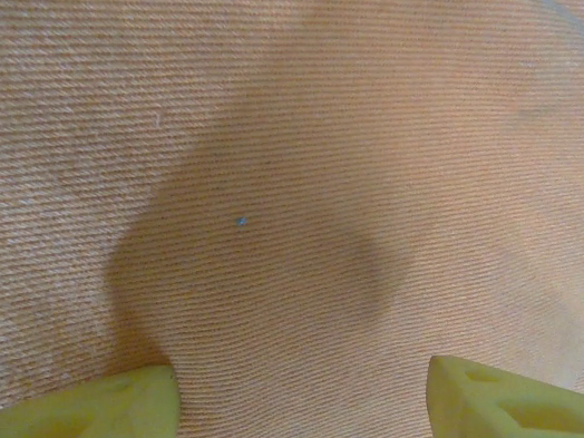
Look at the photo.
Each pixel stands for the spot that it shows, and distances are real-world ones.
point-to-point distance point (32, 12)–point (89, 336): 2.3 in
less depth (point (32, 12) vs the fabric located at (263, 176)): Point (32, 12)
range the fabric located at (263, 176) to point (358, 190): 0.9 in
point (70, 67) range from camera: 2.9 in
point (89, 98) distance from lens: 3.0 in
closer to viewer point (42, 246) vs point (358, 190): Point (42, 246)
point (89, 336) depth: 3.3 in
